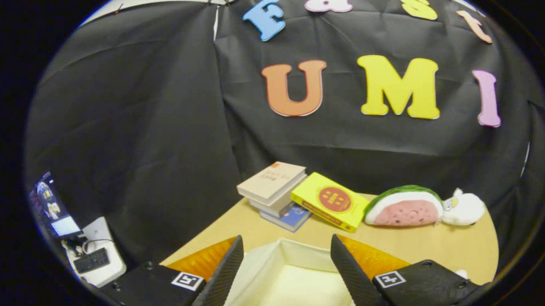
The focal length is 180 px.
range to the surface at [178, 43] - 670mm.
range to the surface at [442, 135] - 505mm.
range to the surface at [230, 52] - 867mm.
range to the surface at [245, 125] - 990mm.
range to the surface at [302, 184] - 644mm.
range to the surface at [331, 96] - 759mm.
